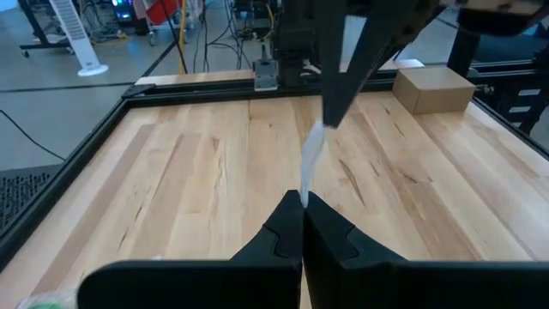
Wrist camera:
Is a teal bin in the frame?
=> No.
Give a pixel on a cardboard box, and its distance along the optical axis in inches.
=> <433, 88>, 19.8 in
